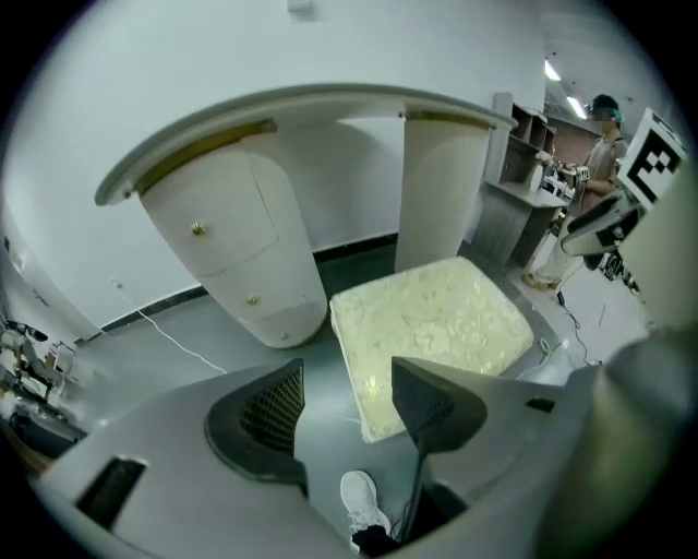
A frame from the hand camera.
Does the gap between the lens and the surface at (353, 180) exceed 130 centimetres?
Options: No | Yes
No
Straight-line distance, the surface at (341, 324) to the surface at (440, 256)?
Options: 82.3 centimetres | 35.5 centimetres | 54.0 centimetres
54.0 centimetres
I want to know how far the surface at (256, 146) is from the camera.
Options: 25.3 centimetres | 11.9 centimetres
25.3 centimetres
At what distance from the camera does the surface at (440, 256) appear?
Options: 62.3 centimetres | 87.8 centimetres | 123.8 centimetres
62.3 centimetres
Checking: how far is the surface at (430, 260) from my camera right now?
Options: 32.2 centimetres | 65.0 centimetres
65.0 centimetres
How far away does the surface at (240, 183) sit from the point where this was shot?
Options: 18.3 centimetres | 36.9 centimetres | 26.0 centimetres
26.0 centimetres
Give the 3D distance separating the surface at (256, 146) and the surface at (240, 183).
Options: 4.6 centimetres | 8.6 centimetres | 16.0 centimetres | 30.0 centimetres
8.6 centimetres
